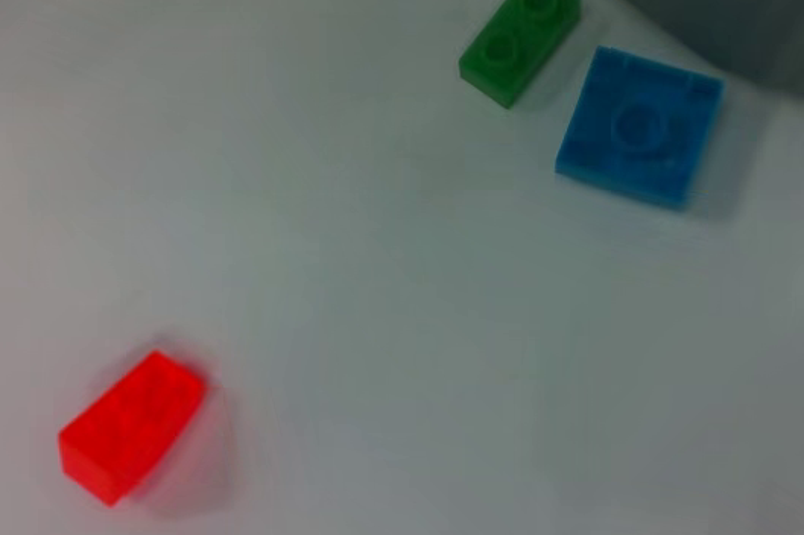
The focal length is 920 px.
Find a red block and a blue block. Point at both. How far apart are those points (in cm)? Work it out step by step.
Red block: pixel (114, 444), depth ~ 21.3 cm
Blue block: pixel (640, 125), depth ~ 22.9 cm
Offset across the image ~ 14.6 cm
Depth offset = 22.9 - 21.3 = 1.6 cm
Total distance = sqrt(offset across the image**2 + depth offset**2) = sqrt(14.6**2 + 1.6**2) = 14.7 cm
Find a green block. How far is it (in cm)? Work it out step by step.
Position in the image: (529, 26)
Edges: (494, 16), (548, 58)
Span in the image = sqrt((548 - 494)**2 + (58 - 16)**2) = 68 px
True span ~ 1.8 cm
Distance from the camera = focal length * true span / span in the image = 920 * 1.8 / 68 = 24.4 cm
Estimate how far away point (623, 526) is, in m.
0.216
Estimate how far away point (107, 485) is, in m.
0.213
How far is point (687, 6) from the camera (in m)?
0.213
